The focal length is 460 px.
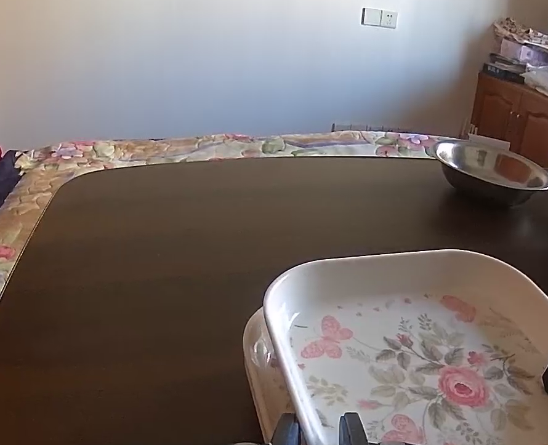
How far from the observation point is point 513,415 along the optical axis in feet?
0.510

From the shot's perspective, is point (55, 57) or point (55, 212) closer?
point (55, 212)

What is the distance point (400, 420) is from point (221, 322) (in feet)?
0.400

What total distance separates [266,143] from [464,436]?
1.253 metres

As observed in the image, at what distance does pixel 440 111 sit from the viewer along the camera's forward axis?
2182 millimetres

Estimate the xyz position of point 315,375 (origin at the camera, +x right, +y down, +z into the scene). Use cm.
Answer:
(1.6, 6.1, 17.5)

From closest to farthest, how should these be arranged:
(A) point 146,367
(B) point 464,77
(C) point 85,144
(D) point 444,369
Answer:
1. (D) point 444,369
2. (A) point 146,367
3. (C) point 85,144
4. (B) point 464,77

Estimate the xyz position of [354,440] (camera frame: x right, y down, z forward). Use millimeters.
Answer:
(20, 53, 102)

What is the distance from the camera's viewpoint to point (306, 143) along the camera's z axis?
1.366 m

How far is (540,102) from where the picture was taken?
1.664m

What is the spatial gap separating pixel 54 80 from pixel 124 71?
12.94 inches

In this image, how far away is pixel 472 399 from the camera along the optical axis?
0.540 feet

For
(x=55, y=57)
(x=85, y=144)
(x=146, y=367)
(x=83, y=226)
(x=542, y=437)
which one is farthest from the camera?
(x=55, y=57)

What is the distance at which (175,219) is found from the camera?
35.8cm

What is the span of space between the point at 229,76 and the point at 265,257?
1830 millimetres

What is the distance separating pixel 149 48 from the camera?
73.81 inches

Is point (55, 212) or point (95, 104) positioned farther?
point (95, 104)

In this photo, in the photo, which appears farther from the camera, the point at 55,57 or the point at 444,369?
the point at 55,57

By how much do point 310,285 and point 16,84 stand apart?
212.7 cm

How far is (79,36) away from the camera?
5.864ft

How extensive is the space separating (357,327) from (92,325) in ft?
0.492

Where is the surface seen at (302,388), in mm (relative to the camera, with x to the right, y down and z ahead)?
(9, 57, 152)

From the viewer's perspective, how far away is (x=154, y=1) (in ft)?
5.855
